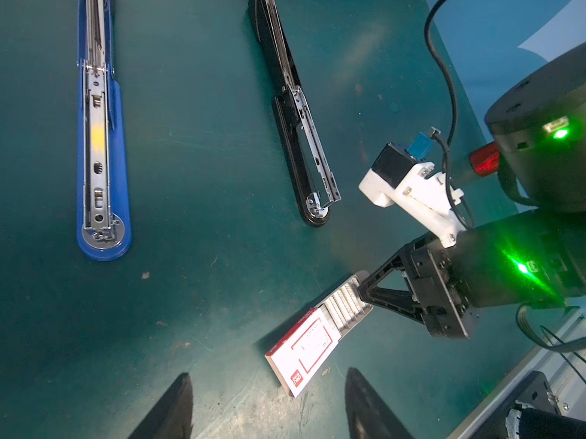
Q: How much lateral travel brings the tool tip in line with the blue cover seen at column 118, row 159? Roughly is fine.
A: Left by 12cm.
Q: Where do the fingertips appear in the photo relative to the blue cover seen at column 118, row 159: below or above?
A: Below.
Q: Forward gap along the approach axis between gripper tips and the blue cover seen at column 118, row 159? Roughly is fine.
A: 15cm.
